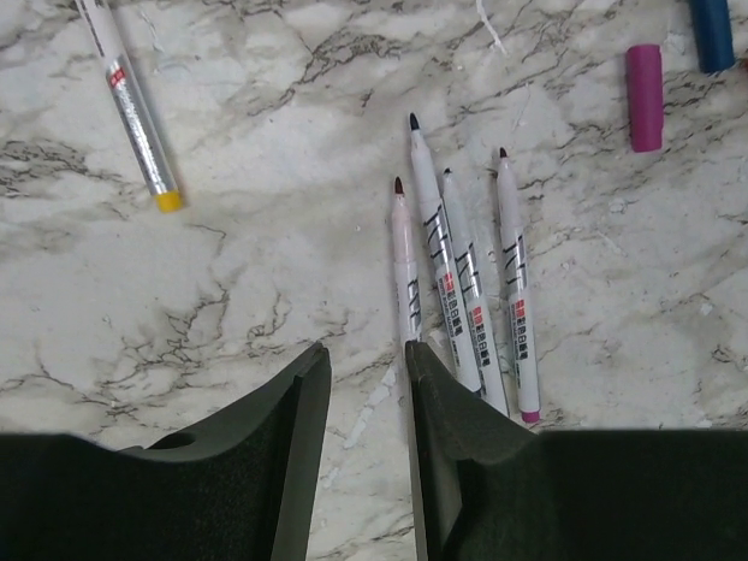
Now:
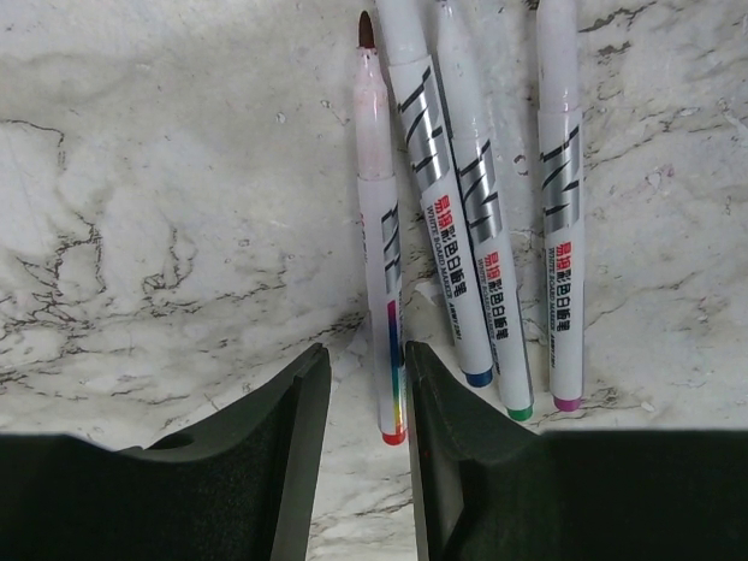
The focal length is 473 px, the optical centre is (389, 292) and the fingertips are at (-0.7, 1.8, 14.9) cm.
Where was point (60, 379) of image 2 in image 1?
[163, 411]
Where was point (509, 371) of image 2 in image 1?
[492, 389]
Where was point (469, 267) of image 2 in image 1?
[464, 317]
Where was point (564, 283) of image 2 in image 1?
[522, 326]
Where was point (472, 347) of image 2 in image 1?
[467, 372]
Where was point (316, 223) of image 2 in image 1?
[370, 291]
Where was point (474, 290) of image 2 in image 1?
[467, 332]
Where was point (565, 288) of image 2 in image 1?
[523, 329]
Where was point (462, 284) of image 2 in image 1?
[459, 327]
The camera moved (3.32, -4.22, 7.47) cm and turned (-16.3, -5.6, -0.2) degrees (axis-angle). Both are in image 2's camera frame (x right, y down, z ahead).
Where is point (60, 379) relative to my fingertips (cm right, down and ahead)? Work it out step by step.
Match in image 1: (163, 411)
Lens distortion: small
Without the rotation = (163, 411) rotated by (16.3, 5.6, 0.2) degrees = (223, 271)
Shift in x = 223 − 60 = 163 px
Pixels from centre = 223 − 389 = -166 px
Depth = (focal length × move right − pixels from centre × move ahead) ÷ shift = (473 × 3.32 − (-166) × 7.47) ÷ 163 = (1570.36 − (-1240.02)) ÷ 163 = 2810.38 ÷ 163 = 17.2 cm
Right of the camera = (x − centre x) × depth ÷ focal length = (60 − 389) × 17.2 ÷ 473 = -12.0 cm
Down from the camera = (y − centre y) × depth ÷ focal length = (379 − 292) × 17.2 ÷ 473 = 3.2 cm
From the fingertips = (right, down, depth) − fingertips = (-12.0, 3.2, 17.2) − (-0.7, 1.8, 14.9) = (-11.3, 1.4, 2.3) cm
Between the fingers? no
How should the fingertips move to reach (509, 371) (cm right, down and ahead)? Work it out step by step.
Match in image 1: (492, 389)
Lens distortion: small
Without the rotation = (492, 389) rotated by (16.3, 5.6, 0.2) degrees = (540, 254)
Shift in y = 254 − 371 = -117 px
Pixels from centre = 254 − 292 = -38 px
Depth = (focal length × move down − pixels from centre × move ahead) ÷ shift = (473 × (-4.22) − (-38) × 7.47) ÷ (-117) = (-1996.06 − (-283.86)) ÷ (-117) = -1712.2 ÷ (-117) = 14.6 cm
Right of the camera = (x − centre x) × depth ÷ focal length = (509 − 389) × 14.6 ÷ 473 = 3.7 cm
Down from the camera = (y − centre y) × depth ÷ focal length = (371 − 292) × 14.6 ÷ 473 = 2.4 cm
From the fingertips = (right, down, depth) − fingertips = (3.7, 2.4, 14.6) − (-0.7, 1.8, 14.9) = (4.4, 0.6, -0.3) cm
Between the fingers? maybe
